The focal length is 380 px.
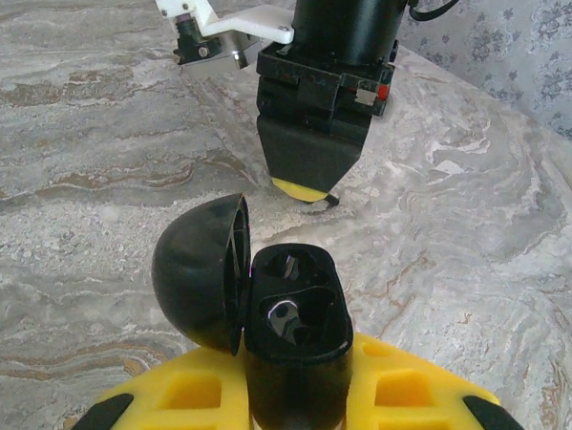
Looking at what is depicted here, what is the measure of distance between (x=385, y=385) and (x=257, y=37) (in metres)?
0.178

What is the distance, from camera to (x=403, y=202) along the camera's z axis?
0.316 m

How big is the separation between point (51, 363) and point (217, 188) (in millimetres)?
142

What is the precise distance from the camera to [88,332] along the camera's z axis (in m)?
0.181

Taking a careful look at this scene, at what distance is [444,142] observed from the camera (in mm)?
400

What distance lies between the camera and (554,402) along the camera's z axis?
234mm

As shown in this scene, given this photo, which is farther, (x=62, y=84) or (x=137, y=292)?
(x=62, y=84)

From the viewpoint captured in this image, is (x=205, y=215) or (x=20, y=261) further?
(x=20, y=261)

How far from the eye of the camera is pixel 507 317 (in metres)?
0.269

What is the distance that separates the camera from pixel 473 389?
0.065 metres

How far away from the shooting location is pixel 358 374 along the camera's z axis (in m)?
0.071

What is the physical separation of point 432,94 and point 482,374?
35.2 centimetres

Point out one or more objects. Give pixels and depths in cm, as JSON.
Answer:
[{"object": "open black case", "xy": [291, 316], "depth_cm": 7.5}, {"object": "marbled bench", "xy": [95, 178], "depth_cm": 24.0}]

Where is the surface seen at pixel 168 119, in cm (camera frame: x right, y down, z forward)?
(-9.3, -7.5, 29.5)

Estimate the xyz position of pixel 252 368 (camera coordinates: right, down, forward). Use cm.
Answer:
(-0.6, 2.7, 6.6)

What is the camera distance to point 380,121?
38.9 centimetres

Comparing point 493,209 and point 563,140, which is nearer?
point 493,209

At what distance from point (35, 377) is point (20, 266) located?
6.0cm
